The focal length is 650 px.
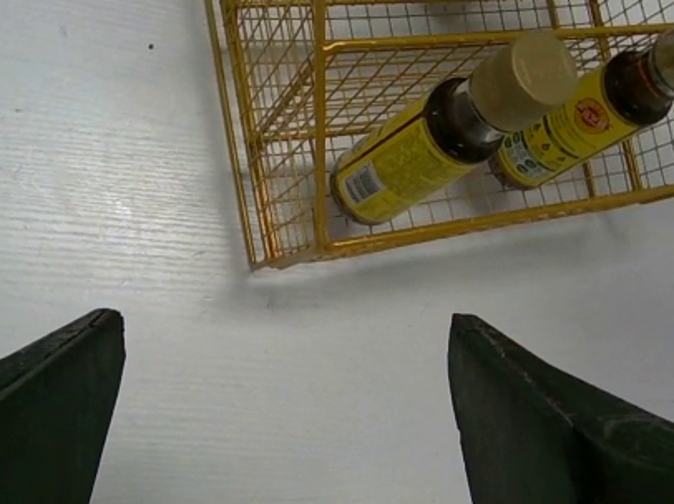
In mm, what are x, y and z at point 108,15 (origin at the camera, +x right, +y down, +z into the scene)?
(-130, -135, 364)

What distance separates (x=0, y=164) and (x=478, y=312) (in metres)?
0.295

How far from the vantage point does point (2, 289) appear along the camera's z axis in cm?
32.7

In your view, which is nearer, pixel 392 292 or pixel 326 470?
pixel 326 470

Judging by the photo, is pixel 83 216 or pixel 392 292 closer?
pixel 83 216

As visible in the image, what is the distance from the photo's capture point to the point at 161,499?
341 mm

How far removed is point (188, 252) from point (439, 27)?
228 mm

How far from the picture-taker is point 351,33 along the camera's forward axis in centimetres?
41.5

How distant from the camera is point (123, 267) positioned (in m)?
0.349

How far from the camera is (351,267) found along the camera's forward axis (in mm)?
396

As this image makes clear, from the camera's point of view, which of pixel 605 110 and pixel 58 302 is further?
pixel 58 302

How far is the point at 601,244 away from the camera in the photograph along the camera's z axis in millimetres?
465

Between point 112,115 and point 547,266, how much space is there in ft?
0.964

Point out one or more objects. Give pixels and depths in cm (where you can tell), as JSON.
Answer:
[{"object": "rack", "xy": [286, 63]}, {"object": "amber bottles", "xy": [427, 146], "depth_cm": 27.7}]

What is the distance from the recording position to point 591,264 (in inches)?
18.09

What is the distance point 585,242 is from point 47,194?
34.9 centimetres

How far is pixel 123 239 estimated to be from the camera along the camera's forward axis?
13.83 inches

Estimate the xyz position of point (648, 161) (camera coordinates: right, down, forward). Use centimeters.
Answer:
(22.9, -6.7, 49.0)
